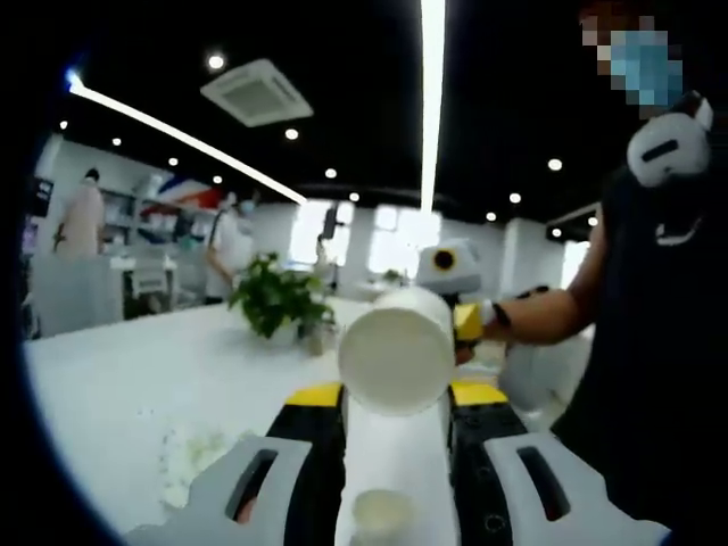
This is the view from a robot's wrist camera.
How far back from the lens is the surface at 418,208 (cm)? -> ~555.4 cm
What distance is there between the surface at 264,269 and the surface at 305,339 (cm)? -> ~30.4 cm
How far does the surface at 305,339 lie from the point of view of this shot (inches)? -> ~33.9 in
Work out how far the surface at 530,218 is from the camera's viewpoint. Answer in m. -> ~4.537 m
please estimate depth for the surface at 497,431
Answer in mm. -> ~64 mm
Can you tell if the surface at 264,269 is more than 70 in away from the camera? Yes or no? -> no
